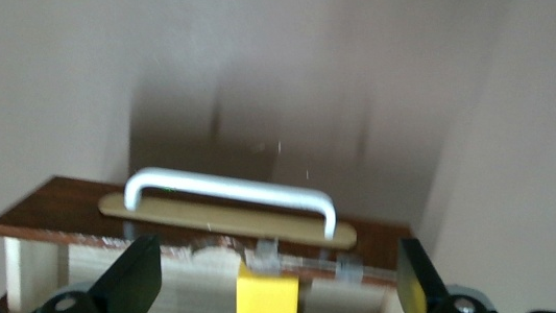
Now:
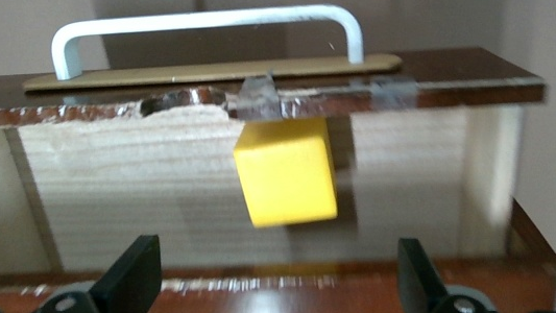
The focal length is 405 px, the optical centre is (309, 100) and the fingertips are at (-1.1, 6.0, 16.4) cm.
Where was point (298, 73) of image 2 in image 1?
[292, 240]
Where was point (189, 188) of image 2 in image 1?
[188, 281]
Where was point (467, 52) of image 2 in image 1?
[399, 233]
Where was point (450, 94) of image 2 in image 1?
[381, 279]
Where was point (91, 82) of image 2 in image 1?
[150, 217]
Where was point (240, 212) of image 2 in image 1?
[221, 305]
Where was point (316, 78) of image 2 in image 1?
[303, 247]
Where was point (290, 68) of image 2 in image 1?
[287, 231]
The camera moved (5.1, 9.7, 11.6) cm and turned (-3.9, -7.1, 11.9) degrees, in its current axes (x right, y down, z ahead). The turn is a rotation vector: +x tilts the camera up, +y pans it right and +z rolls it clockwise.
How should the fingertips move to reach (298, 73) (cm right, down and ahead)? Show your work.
Match in image 1: (292, 240)
Lens distortion: small
Without the rotation = (292, 240) rotated by (3.9, 7.1, -11.9) degrees = (368, 206)
Parallax in y = 206 - 73 = 133 px
Pixels from centre = 206 - 100 = 106 px
Depth = (focal length * move down - pixels from centre * move ahead) / parallax = (405 * 9.7 - 106 * 11.6) / 133 = (3928.5 - 1229.6) / 133 = 2698.9 / 133 = 20.3 cm
Right of the camera = (x - centre x) * depth / focal length = (298 - 309) * 20.3 / 405 = -0.6 cm
Down from the camera = (y - centre y) * depth / focal length = (73 - 100) * 20.3 / 405 = -1.4 cm
From the fingertips = (right, down, depth) - fingertips = (-0.6, -1.4, 20.3) - (-1.1, 6.0, 16.4) = (0.5, -7.4, 3.9) cm
Between the fingers? no
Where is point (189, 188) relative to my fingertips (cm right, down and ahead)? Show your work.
Match in image 1: (188, 281)
Lens distortion: small
Without the rotation = (188, 281) rotated by (3.9, 7.1, -11.9) degrees = (278, 260)
Parallax in x = 278 - 189 = 89 px
Pixels from centre = 278 - 309 = -31 px
Depth = (focal length * move right - pixels from centre * move ahead) / parallax = (405 * 5.1 - (-31) * 11.6) / 89 = (2065.5 - (-359.6)) / 89 = 2425.1 / 89 = 27.2 cm
Right of the camera = (x - centre x) * depth / focal length = (189 - 309) * 27.2 / 405 = -8.1 cm
Down from the camera = (y - centre y) * depth / focal length = (188 - 100) * 27.2 / 405 = 5.9 cm
From the fingertips = (right, down, depth) - fingertips = (-8.1, 5.9, 27.2) - (-1.1, 6.0, 16.4) = (-7.0, -0.1, 10.8) cm
Between the fingers? no
